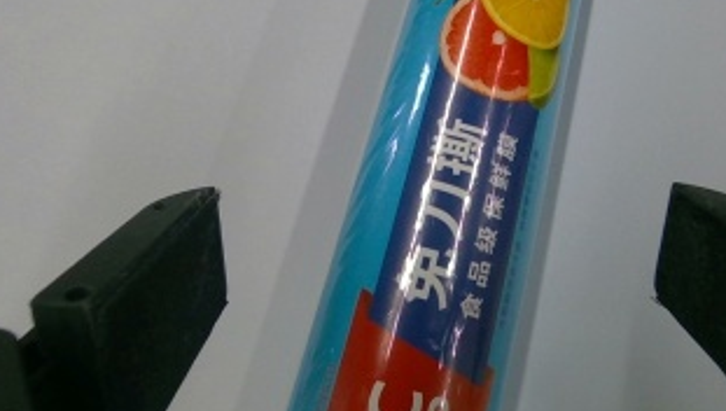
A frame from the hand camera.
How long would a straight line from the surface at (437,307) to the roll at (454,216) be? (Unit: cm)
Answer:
2.3cm
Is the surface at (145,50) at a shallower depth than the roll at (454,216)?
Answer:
no
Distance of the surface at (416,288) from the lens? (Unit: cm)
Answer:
12.6cm
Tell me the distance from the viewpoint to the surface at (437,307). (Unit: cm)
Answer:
12.5cm
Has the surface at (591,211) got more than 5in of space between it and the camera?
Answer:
yes
